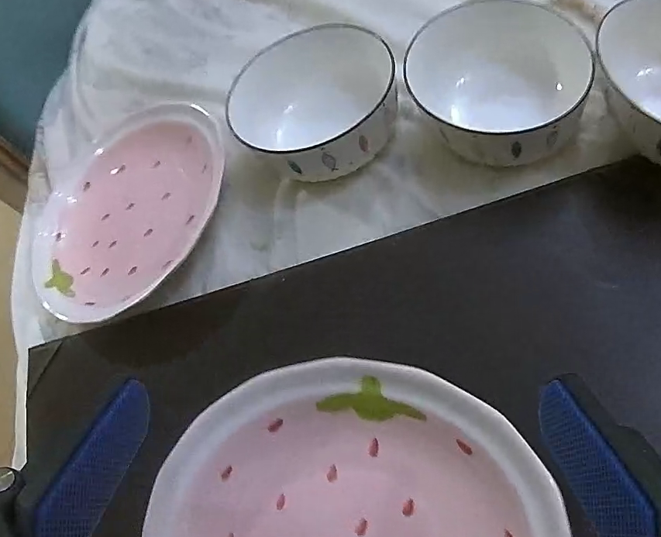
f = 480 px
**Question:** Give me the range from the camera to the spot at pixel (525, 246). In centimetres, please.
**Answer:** ~24.5 cm.

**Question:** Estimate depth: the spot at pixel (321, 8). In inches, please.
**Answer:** ~15.0 in.

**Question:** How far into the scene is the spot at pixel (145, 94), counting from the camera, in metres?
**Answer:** ~0.422 m.

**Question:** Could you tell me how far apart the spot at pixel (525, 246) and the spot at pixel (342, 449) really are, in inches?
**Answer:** ~5.6 in.

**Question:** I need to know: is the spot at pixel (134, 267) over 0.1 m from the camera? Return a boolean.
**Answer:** True

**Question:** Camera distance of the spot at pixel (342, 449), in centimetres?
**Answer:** ~21.3 cm.

